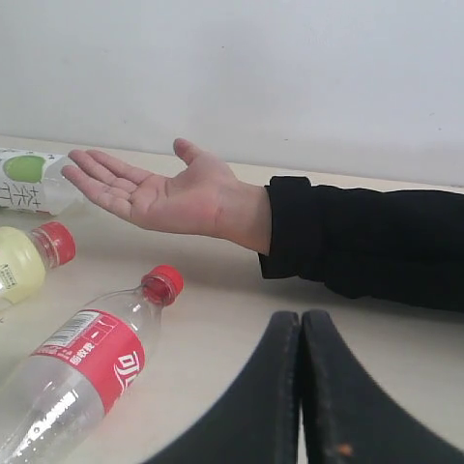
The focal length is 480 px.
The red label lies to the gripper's left.
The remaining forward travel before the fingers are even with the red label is 0.16m.
